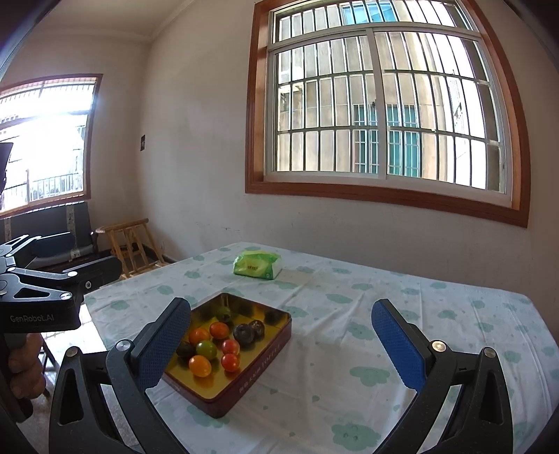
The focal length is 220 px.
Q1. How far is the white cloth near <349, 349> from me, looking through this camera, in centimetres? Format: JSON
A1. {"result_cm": 34.5}

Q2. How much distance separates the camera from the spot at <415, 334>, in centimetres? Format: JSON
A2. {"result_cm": 7.1}

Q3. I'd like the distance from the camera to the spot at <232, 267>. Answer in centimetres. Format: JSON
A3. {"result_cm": 71.9}

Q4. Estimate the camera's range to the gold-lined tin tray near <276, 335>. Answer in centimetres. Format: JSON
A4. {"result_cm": 32.8}

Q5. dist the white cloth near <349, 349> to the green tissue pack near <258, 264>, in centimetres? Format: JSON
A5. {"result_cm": 37.6}

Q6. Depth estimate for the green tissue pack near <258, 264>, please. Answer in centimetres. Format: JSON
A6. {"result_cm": 64.1}

